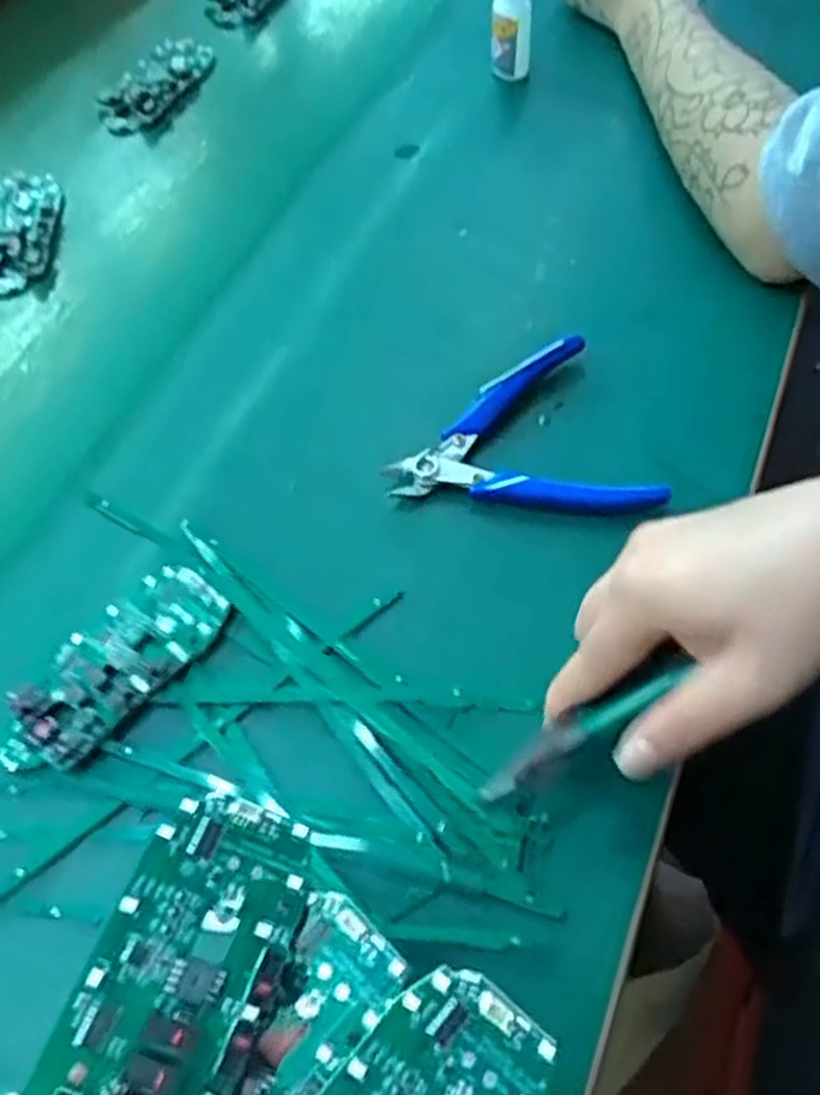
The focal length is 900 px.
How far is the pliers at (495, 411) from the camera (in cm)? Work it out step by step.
Edges: (390, 491), (671, 491)
True size parallel to the image plane: about 13.3 cm
Size in the image = 671 - 390 = 281 px
Depth = focal length * true size / size in the image = 900 * 13.3 / 281 = 42.6 cm
